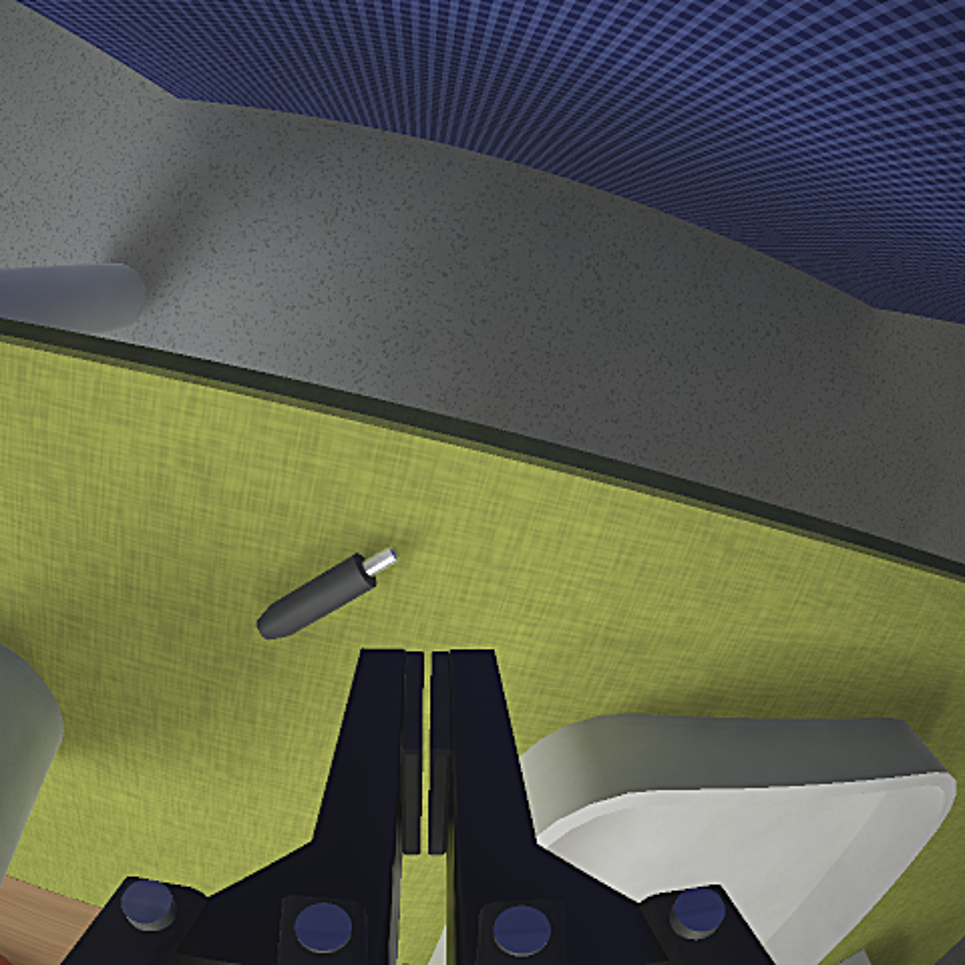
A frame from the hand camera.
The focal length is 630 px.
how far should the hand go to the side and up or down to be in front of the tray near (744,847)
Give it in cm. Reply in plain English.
15.3 centimeters right and 19.2 centimeters down should do it.
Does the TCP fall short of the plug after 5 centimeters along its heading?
yes
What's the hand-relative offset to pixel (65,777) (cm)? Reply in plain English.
15.7 centimeters left, 15.1 centimeters down and 8.8 centimeters forward from the fingertips.
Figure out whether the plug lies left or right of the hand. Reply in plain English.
left
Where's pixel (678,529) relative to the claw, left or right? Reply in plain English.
Pixel (678,529)? right.
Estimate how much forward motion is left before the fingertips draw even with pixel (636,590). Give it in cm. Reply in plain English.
About 10.1 centimeters.
